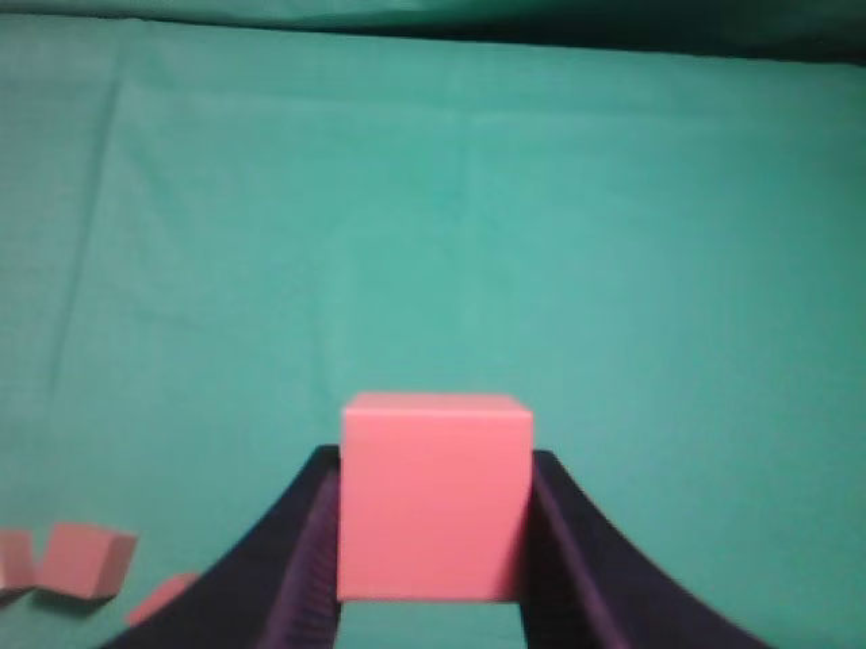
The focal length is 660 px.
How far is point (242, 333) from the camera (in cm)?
39.3
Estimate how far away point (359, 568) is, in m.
0.11
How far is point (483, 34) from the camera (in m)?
0.46
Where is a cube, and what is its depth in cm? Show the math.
Pixel: (437, 465)
Opposite edges: (341, 496), (526, 500)
Size in the image = sqrt((526 - 341)^2 + (500 - 496)^2) = 185 px
Actual size: about 3.0 cm
Depth = focal length * actual size / size in the image = 660 * 3.0 / 185 = 10.7 cm
